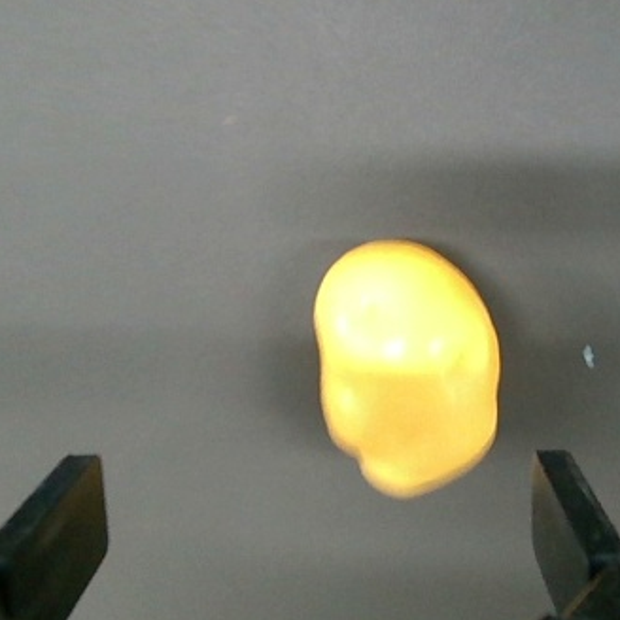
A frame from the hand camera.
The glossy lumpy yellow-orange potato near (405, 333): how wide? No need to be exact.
~6 centimeters

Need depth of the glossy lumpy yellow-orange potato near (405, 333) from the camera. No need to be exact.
~25 centimeters

